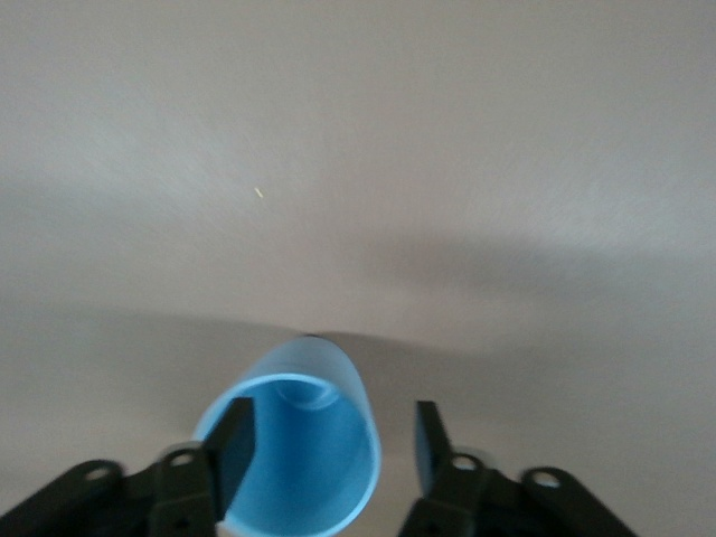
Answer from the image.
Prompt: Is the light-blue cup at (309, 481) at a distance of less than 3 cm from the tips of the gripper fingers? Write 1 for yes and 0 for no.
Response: 0

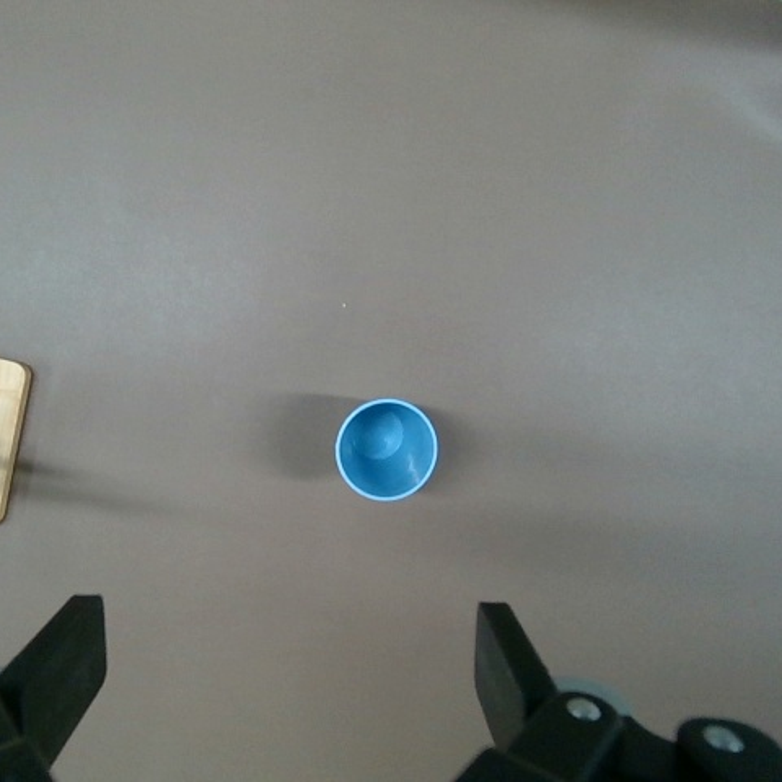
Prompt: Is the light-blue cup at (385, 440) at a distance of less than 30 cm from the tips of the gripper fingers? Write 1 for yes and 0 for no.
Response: 0

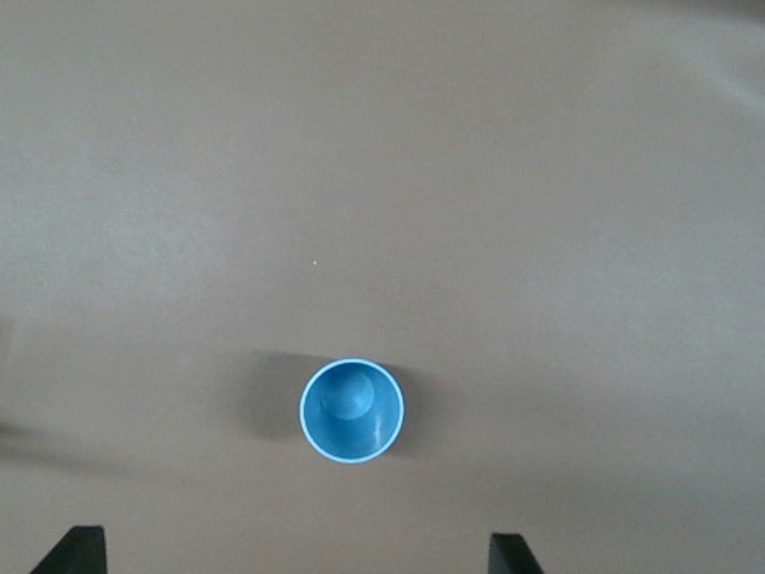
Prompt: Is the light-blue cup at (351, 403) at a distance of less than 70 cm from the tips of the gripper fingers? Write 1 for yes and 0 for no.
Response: 1

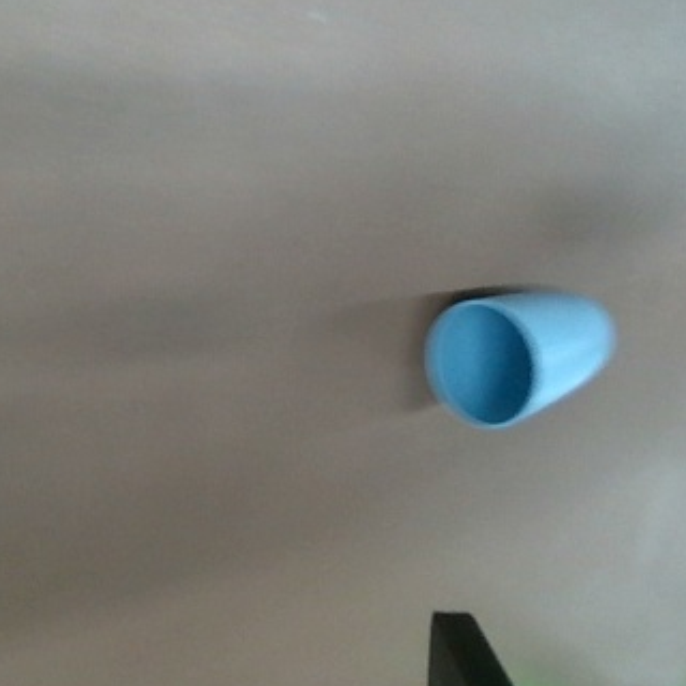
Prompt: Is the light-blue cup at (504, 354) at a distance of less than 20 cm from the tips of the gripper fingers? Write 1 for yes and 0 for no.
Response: 0

